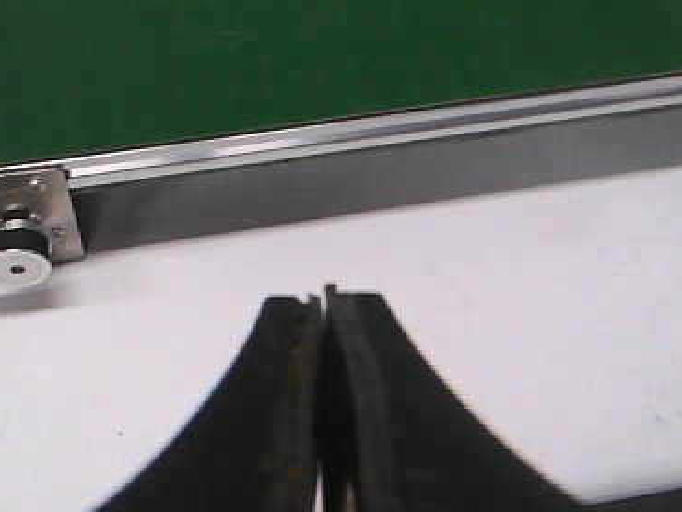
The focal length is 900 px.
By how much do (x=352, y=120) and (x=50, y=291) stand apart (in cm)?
16.2

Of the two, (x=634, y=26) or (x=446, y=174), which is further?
(x=446, y=174)

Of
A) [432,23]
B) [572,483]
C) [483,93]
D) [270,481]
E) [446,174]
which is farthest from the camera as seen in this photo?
[446,174]

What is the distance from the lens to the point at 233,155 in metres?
0.400

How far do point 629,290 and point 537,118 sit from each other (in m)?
0.091

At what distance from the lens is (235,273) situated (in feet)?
1.425

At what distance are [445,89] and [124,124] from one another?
5.77 inches

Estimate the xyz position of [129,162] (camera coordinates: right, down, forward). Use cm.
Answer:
(-9.2, -4.0, 39.1)

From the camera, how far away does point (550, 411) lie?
40.0 cm

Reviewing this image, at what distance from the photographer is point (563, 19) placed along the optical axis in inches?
17.40

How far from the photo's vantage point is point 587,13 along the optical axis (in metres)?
0.444

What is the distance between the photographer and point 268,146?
40.0 centimetres

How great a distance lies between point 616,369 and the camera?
413mm

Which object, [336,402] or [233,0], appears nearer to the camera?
[336,402]

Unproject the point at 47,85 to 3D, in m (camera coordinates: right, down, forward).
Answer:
(-0.135, -0.078, 0.408)

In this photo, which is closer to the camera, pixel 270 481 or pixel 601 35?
pixel 270 481

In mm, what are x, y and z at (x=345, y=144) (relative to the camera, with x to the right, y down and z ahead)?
(2, -51, 411)

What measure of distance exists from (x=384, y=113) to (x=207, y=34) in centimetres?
9.9

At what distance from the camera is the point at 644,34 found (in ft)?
1.428

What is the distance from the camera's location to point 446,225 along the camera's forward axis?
0.455 m

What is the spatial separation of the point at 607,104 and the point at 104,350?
25.9 centimetres

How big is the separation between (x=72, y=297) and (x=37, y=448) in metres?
0.072

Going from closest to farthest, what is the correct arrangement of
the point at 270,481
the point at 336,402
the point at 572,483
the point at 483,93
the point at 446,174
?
1. the point at 270,481
2. the point at 336,402
3. the point at 572,483
4. the point at 483,93
5. the point at 446,174
